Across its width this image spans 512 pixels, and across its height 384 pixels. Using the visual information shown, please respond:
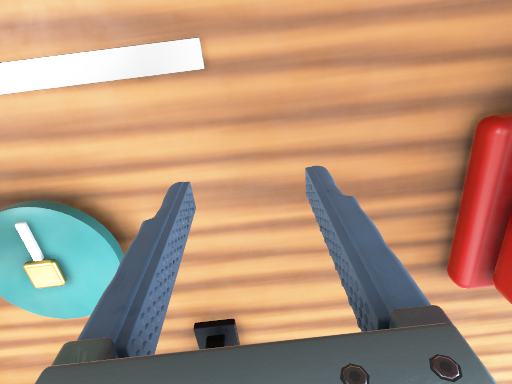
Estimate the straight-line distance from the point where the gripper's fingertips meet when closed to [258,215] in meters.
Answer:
0.208

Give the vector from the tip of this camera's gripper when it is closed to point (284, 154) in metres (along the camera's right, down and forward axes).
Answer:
(0.035, -0.039, 0.172)

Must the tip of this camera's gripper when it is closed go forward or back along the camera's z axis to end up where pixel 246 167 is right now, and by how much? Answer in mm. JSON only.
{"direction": "forward", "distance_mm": 178}

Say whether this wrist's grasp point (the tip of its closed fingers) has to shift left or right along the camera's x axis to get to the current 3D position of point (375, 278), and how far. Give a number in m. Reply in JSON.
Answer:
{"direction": "right", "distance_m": 0.037}

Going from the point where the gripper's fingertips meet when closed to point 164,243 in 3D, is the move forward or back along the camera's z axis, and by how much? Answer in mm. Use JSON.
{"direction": "back", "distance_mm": 54}

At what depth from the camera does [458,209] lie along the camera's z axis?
1.246 ft

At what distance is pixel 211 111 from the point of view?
1.041 ft

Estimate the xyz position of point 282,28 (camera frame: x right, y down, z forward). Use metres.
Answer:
(0.024, -0.151, 0.286)

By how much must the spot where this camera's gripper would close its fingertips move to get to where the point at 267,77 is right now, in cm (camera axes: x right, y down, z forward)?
(1.5, -11.1, 13.7)

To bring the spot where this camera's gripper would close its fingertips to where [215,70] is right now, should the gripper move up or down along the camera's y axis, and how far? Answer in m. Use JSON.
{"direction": "up", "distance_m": 0.116}

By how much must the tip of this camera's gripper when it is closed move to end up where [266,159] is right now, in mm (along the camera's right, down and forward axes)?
(15, -34, 174)

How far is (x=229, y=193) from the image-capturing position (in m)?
0.359

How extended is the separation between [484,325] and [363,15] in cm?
48.2

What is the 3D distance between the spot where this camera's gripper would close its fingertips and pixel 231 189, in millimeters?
190

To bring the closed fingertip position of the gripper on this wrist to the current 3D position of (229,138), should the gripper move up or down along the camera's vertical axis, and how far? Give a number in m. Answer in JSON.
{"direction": "up", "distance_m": 0.055}

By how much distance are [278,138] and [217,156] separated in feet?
0.227

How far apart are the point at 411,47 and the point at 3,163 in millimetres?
437

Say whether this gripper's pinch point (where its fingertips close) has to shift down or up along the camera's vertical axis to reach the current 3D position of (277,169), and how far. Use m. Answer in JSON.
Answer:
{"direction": "up", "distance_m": 0.023}

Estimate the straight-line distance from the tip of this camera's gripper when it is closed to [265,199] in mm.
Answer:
197

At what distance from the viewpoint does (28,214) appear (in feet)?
1.043
